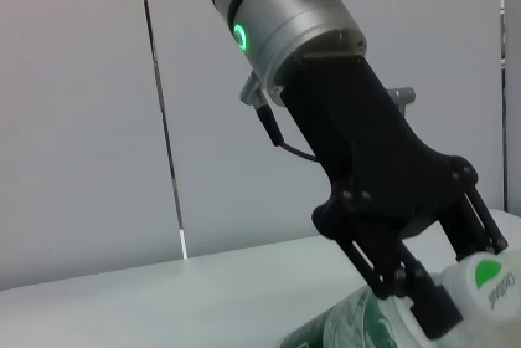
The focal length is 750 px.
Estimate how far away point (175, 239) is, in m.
0.86
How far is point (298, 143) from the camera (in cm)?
86.4
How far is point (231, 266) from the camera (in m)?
0.80
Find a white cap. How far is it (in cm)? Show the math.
Pixel: (483, 286)
Endpoints: (468, 258), (500, 322)
Apparent span = sqrt((500 - 468)**2 + (322 - 258)**2) = 72 px
Physical span ~ 3.1 cm
Depth = focal length * physical span / apparent span = 750 * 3.1 / 72 = 32.3 cm
